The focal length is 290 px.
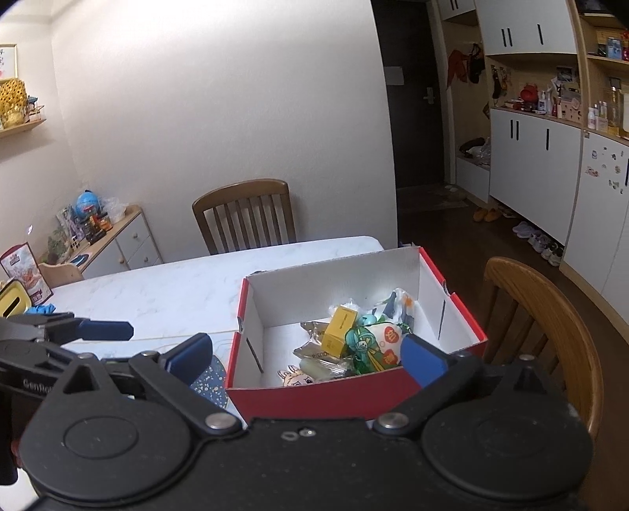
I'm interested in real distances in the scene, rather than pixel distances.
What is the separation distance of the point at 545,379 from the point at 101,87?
1727mm

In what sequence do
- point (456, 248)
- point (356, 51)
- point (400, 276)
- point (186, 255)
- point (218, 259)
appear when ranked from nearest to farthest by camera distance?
point (400, 276)
point (218, 259)
point (356, 51)
point (186, 255)
point (456, 248)

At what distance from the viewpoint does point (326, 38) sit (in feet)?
3.290

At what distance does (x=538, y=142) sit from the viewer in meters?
1.421

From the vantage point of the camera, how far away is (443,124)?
103.15 inches

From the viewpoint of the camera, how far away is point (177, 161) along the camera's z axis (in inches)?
49.11

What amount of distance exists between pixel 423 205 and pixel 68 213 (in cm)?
279.5

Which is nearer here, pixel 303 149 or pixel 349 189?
pixel 303 149

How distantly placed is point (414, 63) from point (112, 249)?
9.949ft

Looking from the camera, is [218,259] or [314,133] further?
[314,133]

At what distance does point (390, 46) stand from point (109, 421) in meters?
3.219

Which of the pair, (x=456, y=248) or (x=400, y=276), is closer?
(x=400, y=276)

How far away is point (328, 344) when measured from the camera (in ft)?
1.232

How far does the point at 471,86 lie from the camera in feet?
7.276

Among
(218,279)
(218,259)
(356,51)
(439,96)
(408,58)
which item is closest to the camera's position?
(218,279)

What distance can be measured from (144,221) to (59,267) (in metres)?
0.619

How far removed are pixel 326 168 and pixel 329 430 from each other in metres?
1.379

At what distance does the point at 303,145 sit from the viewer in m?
1.267

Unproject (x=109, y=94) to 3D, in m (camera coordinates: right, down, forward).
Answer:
(-0.993, -0.867, 1.008)

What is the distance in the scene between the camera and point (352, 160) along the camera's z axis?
1317mm

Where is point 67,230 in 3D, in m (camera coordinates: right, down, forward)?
(-1.153, -0.184, 1.036)

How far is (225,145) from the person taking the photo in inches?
48.67

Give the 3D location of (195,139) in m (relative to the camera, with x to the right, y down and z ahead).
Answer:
(-0.530, -0.605, 1.203)
